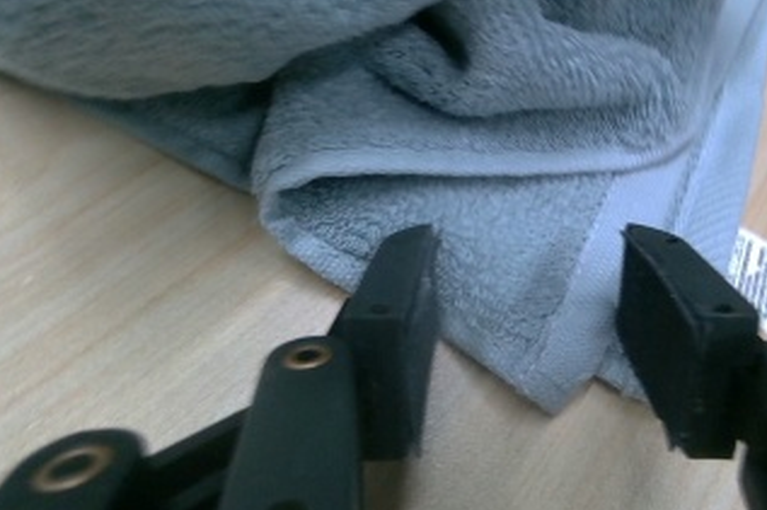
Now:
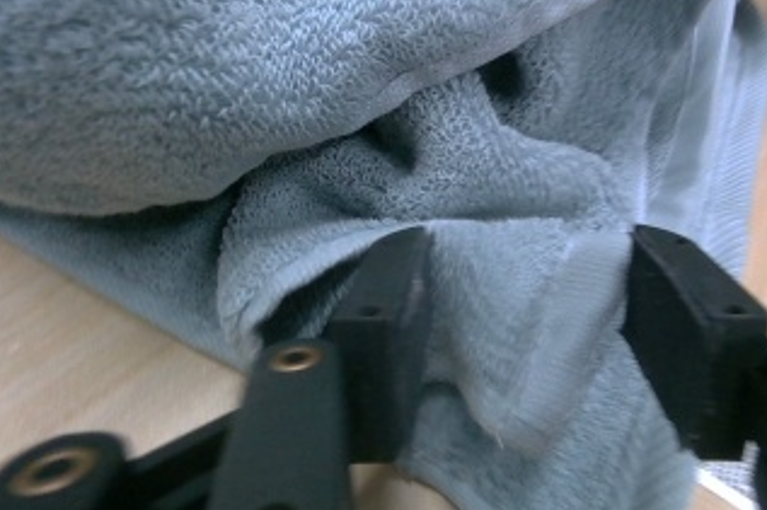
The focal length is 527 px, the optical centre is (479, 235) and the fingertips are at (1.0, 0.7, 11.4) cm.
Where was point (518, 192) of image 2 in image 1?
[561, 93]
